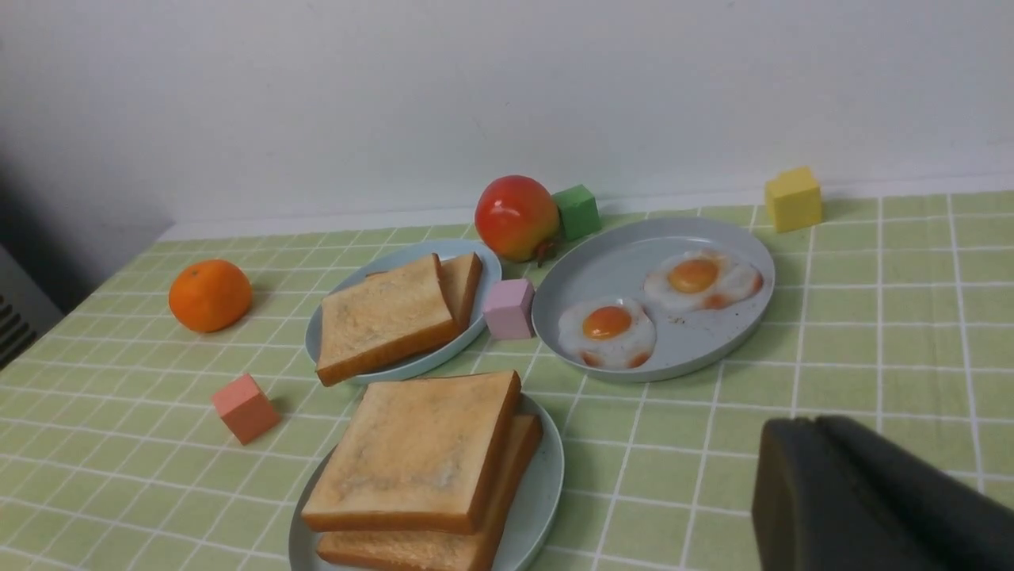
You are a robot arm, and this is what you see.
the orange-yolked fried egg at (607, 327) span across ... 7.6 cm
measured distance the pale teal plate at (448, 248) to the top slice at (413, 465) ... 28.8 cm
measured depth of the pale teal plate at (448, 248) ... 69.1 cm
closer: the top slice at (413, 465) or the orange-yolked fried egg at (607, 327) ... the top slice
